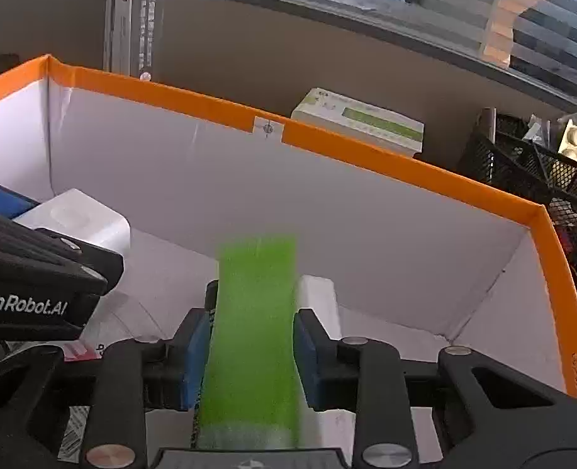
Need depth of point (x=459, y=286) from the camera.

246 mm.

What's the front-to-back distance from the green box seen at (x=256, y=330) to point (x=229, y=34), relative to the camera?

220 mm.

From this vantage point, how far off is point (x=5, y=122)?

223 mm.

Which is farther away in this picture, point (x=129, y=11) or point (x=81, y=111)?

Point (x=129, y=11).

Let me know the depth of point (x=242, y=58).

366 mm.

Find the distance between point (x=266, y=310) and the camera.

145 mm.

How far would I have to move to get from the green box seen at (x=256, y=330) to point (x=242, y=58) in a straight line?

287 mm.

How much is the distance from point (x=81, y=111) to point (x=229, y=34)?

163 mm.

